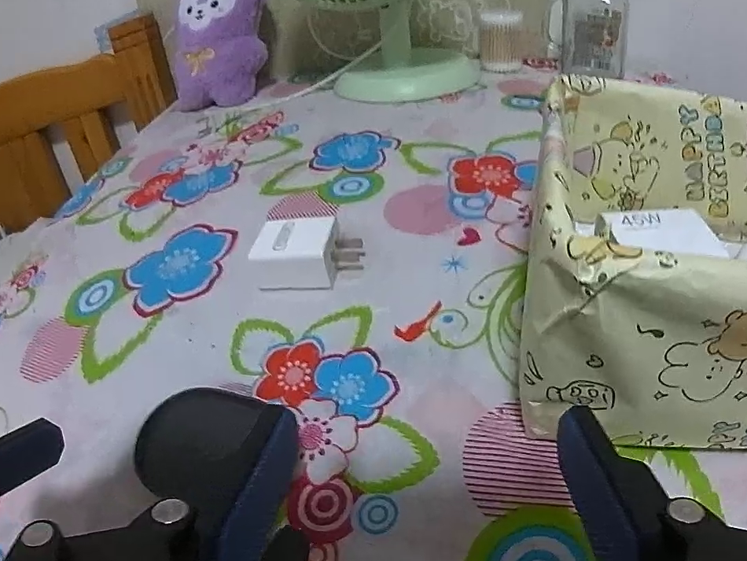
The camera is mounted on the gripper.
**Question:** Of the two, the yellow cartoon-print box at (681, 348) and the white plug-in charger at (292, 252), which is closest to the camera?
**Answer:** The yellow cartoon-print box

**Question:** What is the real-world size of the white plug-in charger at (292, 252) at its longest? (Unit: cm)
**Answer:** Roughly 6.6 centimetres

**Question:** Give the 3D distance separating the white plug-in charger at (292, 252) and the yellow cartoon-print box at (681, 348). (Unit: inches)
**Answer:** Roughly 7.8 inches

